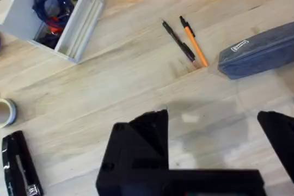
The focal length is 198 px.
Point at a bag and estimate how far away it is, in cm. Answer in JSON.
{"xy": [276, 46], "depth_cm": 39.1}
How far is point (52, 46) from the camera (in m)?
0.518
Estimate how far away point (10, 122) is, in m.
0.530
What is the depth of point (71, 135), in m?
0.518
